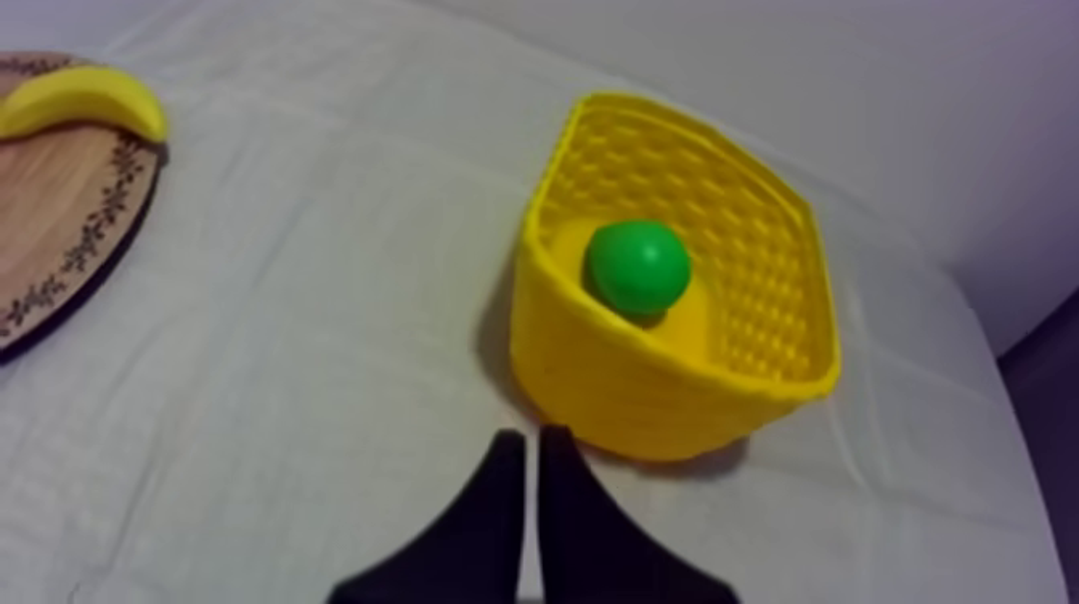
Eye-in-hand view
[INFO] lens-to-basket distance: 10.6 in
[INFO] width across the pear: 2.4 in
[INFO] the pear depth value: 14.3 in
